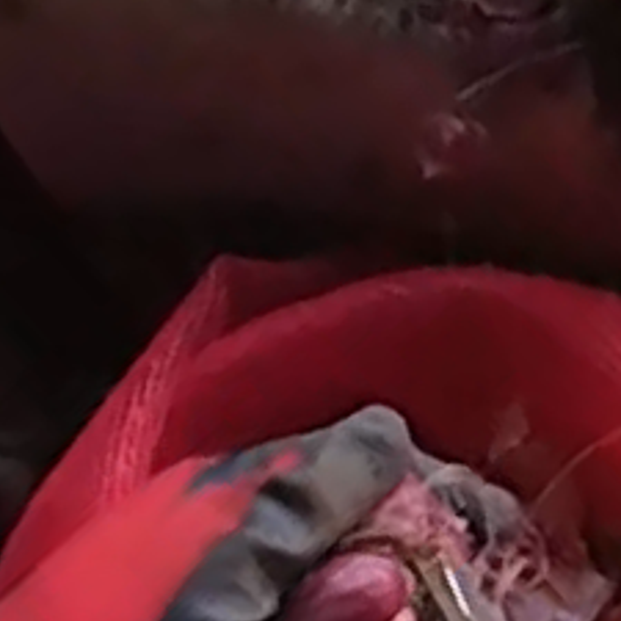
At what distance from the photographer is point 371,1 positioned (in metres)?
0.573

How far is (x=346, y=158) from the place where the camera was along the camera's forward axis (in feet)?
2.353

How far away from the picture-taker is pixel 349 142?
699 mm

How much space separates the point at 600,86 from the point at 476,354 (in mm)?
102

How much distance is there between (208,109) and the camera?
0.691 m

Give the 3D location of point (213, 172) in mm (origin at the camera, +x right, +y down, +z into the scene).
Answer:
(-47, -67, 764)

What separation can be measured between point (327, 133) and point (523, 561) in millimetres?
250

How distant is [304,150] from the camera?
717mm

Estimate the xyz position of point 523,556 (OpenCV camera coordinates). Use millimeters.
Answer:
(69, 80, 510)

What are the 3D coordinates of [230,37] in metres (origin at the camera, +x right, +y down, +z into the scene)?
(-0.032, -0.108, 0.616)

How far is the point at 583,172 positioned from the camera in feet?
1.891

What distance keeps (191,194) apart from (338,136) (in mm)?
142

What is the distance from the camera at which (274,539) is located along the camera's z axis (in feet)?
1.203

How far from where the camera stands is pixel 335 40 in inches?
23.72

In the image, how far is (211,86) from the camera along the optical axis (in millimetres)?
671

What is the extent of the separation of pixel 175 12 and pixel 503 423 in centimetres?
20.7
